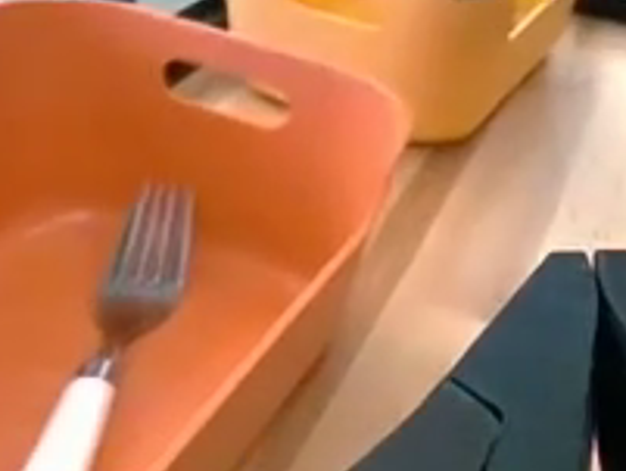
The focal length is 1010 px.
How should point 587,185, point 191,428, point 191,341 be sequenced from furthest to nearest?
1. point 587,185
2. point 191,341
3. point 191,428

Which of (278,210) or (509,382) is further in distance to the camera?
(278,210)

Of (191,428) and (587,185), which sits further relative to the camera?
(587,185)

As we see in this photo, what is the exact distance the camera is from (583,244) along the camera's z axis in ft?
1.276

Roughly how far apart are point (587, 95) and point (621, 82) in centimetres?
3.4

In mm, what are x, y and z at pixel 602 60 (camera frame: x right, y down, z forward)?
(164, -99, 550)

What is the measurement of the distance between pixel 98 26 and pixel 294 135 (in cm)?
7.6

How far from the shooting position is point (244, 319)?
332 millimetres

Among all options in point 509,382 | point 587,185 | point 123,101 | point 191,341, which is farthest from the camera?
point 587,185

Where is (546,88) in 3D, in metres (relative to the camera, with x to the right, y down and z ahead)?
(0.122, -0.076, 0.511)

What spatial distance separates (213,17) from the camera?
1.699ft

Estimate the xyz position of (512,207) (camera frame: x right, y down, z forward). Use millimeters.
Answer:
(82, -11, 409)

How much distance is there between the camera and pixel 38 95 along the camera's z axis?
1.156 feet

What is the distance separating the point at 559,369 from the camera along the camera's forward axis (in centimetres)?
7.5

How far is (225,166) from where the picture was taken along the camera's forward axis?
345 mm

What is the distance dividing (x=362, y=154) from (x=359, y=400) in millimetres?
73

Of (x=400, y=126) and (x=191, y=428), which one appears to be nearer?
(x=191, y=428)

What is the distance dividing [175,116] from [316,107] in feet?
0.171

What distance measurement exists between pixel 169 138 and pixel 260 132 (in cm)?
3.4

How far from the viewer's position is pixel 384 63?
423mm

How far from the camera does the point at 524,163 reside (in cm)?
44.0

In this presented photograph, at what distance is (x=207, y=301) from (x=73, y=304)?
40 mm

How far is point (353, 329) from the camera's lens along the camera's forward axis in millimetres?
339
